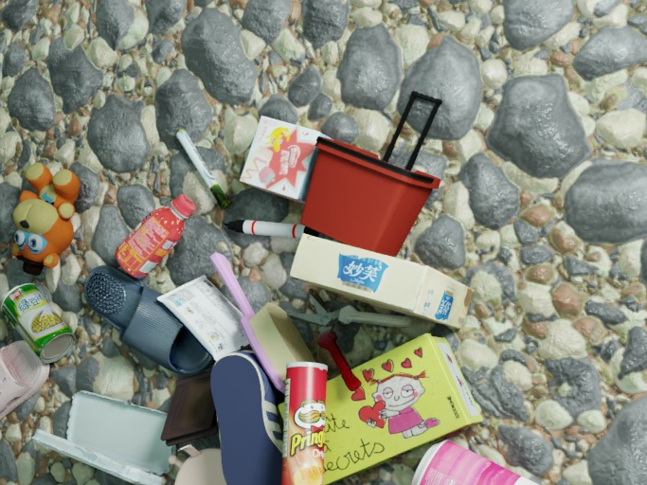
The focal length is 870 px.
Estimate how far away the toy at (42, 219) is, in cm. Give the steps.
Opposite edges: (47, 166), (32, 275)
Real size ≈ 17.5 cm
Apparent size = sqrt((47 - 32)^2 + (275 - 166)^2) = 110 px
Depth = focal length * real size / apparent size = 870 * 17.5 / 110 = 138.4 cm
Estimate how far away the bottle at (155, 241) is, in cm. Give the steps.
Opposite edges: (190, 199), (123, 271)
Real size ≈ 14.5 cm
Apparent size = sqrt((190 - 123)^2 + (271 - 199)^2) = 98 px
Depth = focal length * real size / apparent size = 870 * 14.5 / 98 = 128.7 cm
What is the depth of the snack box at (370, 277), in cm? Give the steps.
Opposite edges: (294, 256), (469, 305)
Real size ≈ 21.4 cm
Apparent size = sqrt((469 - 294)^2 + (305 - 256)^2) = 182 px
Depth = focal length * real size / apparent size = 870 * 21.4 / 182 = 102.3 cm
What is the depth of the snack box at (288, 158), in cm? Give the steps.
Opposite edges: (295, 124), (271, 193)
Real size ≈ 9.8 cm
Apparent size = sqrt((295 - 271)^2 + (193 - 124)^2) = 73 px
Depth = focal length * real size / apparent size = 870 * 9.8 / 73 = 116.8 cm
